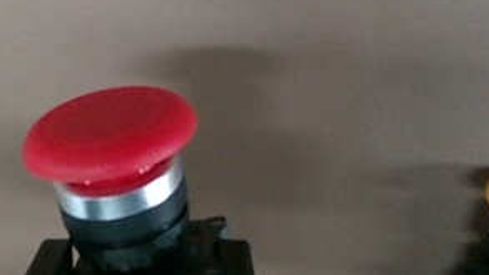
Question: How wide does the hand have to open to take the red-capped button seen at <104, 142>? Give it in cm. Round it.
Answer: 4 cm

